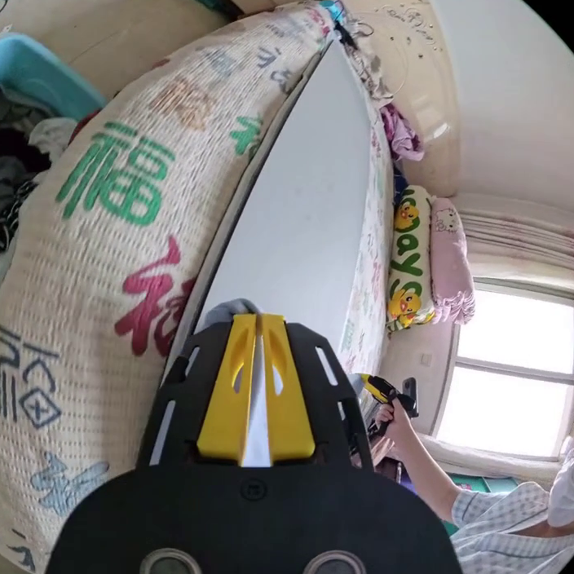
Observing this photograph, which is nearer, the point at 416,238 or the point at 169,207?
the point at 169,207

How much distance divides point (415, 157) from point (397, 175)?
0.653 feet

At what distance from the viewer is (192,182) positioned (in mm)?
211

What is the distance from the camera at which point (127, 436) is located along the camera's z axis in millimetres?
142

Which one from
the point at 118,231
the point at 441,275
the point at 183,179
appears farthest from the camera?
the point at 441,275

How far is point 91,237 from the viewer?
0.131 m

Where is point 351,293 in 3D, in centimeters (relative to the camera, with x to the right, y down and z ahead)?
(17.4, 1.7, 61.2)

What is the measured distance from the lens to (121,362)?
0.149 meters

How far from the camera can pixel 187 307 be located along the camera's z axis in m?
0.204

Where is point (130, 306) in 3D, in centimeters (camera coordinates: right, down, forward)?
(-12.8, 1.3, 15.8)

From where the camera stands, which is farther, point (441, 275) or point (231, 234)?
point (441, 275)

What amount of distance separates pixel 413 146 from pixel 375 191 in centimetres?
93.2

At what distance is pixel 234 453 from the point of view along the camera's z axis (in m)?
0.054

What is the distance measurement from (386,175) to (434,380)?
148.3 cm

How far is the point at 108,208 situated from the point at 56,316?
0.304ft

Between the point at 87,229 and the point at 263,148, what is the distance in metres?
0.246

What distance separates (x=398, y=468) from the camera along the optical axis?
1.037 m

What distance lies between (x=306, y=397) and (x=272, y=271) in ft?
0.760

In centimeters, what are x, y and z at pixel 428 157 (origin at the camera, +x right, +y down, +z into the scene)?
(124.3, -113.1, 162.7)

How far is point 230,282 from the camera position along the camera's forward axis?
0.234 metres

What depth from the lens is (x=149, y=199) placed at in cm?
16.9

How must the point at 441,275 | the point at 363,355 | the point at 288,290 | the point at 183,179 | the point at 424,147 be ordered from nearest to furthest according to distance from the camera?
the point at 183,179 → the point at 288,290 → the point at 363,355 → the point at 441,275 → the point at 424,147

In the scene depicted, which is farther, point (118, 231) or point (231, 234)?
point (231, 234)
